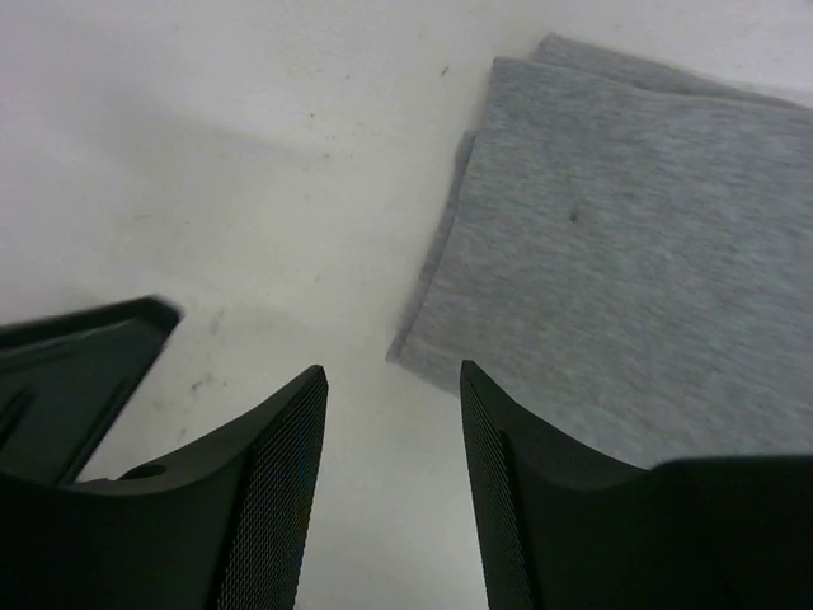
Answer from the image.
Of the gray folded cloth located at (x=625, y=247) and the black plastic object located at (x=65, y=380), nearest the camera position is the black plastic object.
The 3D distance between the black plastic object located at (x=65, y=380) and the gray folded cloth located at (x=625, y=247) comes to 22.0 cm.
